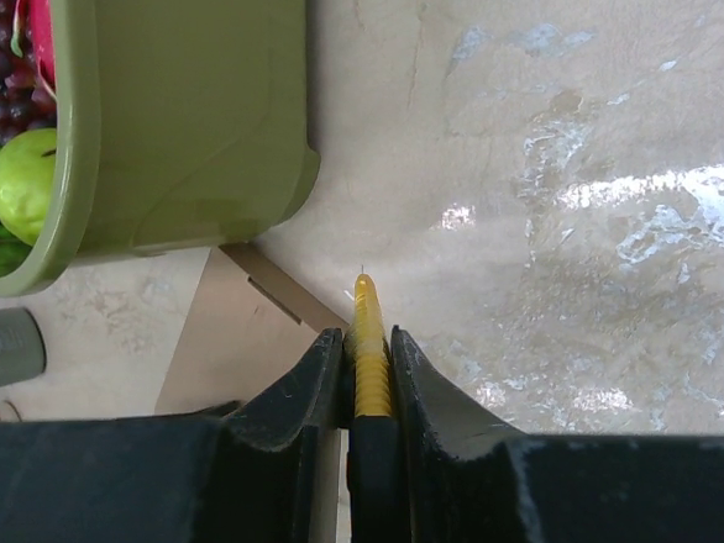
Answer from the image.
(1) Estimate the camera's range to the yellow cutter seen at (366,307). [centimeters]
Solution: 16.5 cm from the camera.
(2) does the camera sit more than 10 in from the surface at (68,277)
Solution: Yes.
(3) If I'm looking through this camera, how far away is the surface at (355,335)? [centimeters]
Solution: Estimated at 14.5 cm.
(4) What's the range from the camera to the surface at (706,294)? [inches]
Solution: I'd say 8.3 in.
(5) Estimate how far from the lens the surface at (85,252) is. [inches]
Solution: It's 7.8 in away.
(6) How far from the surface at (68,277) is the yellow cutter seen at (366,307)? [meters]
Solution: Straight line: 0.456 m.
